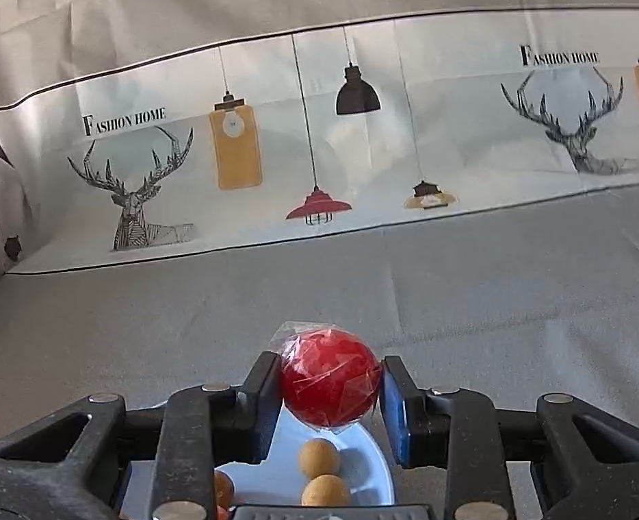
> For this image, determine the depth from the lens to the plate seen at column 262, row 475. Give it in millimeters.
303
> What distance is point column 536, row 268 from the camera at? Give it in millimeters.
455
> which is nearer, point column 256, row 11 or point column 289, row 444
point column 289, row 444
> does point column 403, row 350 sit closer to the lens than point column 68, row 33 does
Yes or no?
yes
